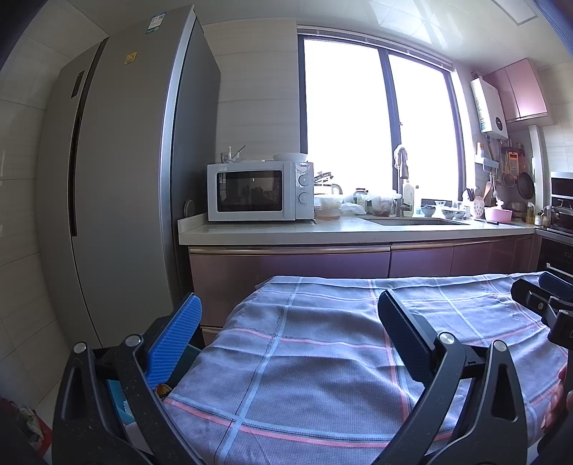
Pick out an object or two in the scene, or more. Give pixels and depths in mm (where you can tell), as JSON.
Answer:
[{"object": "white microwave oven", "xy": [260, 191], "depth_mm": 898}, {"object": "bright window", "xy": [376, 125]}, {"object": "sink faucet", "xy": [401, 179]}, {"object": "pale stone counter", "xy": [340, 230], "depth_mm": 773}, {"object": "teal plastic bin", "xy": [118, 392]}, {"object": "tall grey steel refrigerator", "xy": [118, 179], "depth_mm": 568}]

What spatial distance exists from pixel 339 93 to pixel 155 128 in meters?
1.244

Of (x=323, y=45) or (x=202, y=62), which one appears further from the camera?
(x=323, y=45)

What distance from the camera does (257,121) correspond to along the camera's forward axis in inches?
47.16

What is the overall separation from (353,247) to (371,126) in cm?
105.3

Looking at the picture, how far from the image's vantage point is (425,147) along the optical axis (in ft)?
4.576

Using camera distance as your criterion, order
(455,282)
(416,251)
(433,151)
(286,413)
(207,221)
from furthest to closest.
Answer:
(433,151) → (207,221) → (416,251) → (455,282) → (286,413)

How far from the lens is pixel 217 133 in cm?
118.9

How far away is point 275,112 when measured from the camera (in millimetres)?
1198

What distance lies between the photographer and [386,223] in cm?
112.6

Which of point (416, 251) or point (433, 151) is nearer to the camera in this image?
point (416, 251)

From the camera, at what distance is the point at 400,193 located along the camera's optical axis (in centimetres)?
124.1

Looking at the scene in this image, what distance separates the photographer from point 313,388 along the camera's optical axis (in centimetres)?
20.1

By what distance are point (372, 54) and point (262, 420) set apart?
2053 mm

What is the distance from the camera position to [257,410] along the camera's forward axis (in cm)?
16.8

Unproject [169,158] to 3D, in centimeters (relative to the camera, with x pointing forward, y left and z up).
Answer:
(63.2, 40.2, 24.3)

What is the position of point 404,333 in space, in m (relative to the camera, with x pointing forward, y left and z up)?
(0.077, -0.049, -0.044)

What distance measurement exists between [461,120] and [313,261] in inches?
75.42
